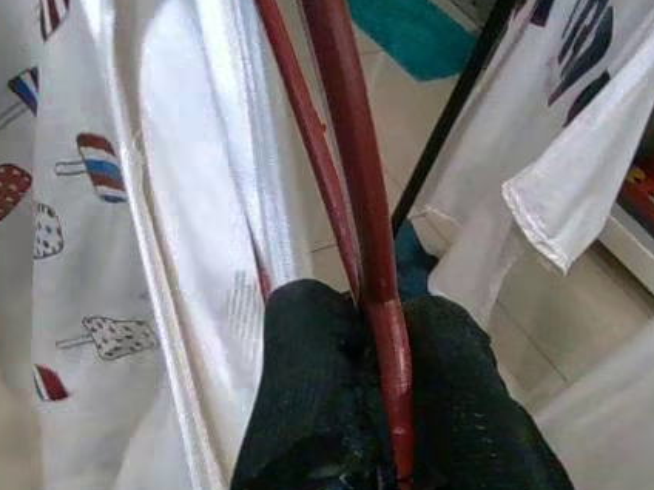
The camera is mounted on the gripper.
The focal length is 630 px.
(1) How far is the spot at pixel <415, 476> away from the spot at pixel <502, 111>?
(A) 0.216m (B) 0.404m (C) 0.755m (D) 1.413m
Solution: C
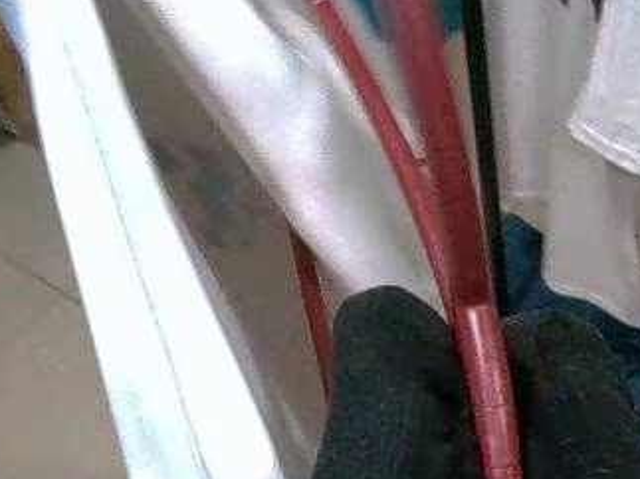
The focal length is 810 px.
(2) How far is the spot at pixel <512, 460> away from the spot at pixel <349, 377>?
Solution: 0.017m.
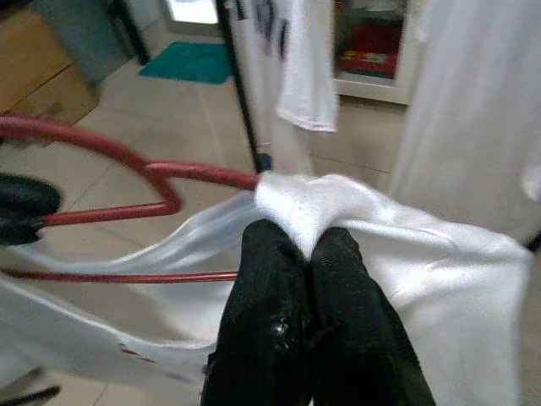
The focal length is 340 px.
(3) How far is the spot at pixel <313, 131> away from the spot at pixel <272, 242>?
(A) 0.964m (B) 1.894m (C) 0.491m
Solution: C
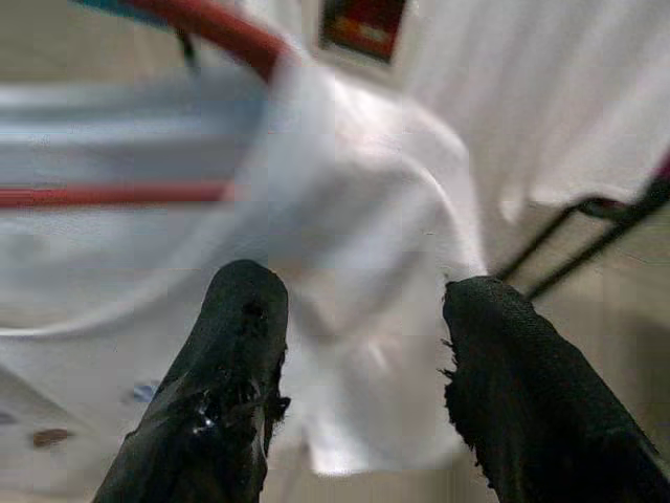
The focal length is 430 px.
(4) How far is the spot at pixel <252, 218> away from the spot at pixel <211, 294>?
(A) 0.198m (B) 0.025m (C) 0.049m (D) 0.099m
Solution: B
